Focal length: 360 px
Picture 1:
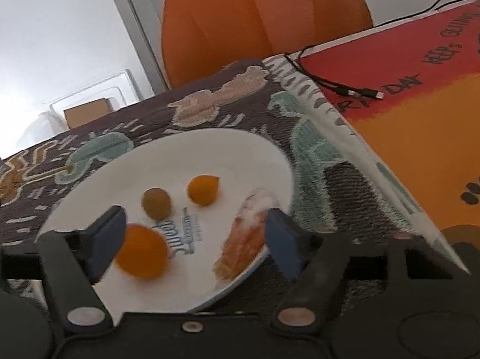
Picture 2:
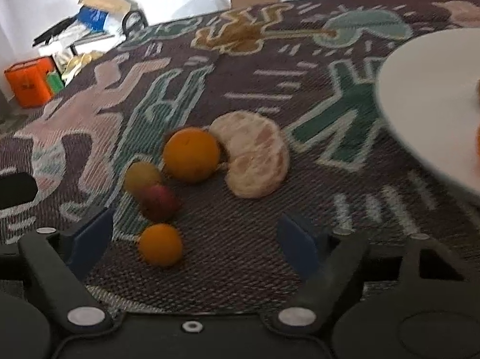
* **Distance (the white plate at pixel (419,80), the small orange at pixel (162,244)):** 8.3 inches
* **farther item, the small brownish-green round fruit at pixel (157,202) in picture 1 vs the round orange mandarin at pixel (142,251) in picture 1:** the small brownish-green round fruit
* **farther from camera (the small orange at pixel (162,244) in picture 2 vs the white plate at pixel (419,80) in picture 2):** the white plate
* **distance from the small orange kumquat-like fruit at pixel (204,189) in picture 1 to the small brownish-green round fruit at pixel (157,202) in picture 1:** 1.6 inches
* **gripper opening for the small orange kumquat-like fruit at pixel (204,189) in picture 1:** 1.0 inches
